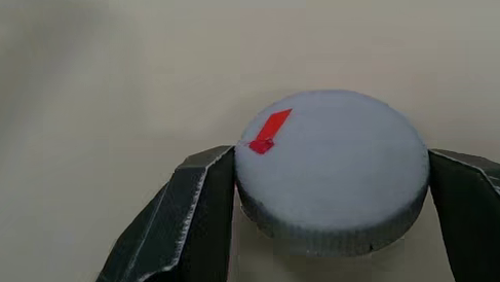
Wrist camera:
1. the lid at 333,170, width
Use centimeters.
4.3 cm wide.
